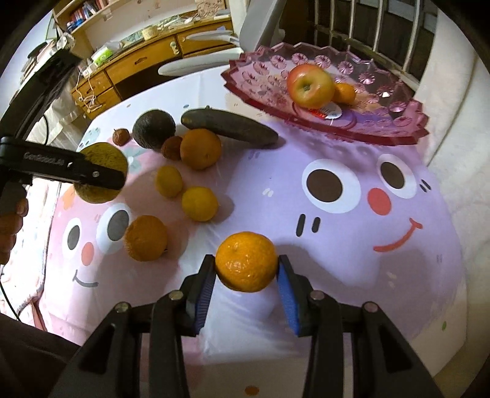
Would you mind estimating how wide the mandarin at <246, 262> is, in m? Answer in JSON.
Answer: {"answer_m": 0.038}
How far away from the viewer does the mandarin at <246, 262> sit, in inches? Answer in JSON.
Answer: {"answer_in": 4.0}
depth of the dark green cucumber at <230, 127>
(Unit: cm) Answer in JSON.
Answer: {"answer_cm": 18.0}
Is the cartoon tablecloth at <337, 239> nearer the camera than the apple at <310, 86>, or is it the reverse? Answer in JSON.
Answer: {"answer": "cartoon tablecloth"}
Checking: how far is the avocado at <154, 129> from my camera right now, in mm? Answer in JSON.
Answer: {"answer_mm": 199}
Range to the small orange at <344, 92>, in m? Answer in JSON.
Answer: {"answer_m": 0.207}
